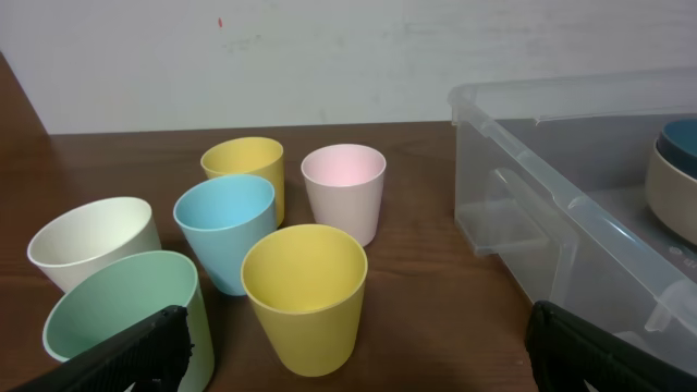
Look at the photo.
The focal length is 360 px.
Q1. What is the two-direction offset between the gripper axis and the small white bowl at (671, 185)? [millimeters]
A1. 274 mm to the right / 50 mm down.

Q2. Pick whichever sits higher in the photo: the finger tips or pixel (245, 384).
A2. The finger tips.

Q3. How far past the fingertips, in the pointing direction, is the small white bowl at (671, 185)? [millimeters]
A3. 202 mm.

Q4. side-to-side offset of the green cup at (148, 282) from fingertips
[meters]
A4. 0.13 m to the left.

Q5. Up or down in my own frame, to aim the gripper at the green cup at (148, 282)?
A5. Down.

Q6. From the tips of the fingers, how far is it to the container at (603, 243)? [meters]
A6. 0.13 m.

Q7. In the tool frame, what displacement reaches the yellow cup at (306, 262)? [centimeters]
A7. 3 cm to the left / 8 cm down / 14 cm forward.

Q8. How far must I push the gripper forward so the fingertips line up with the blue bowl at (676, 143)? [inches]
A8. 8 in.

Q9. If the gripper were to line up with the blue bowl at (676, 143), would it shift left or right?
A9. Right.

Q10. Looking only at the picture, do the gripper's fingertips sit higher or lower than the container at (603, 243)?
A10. Lower.

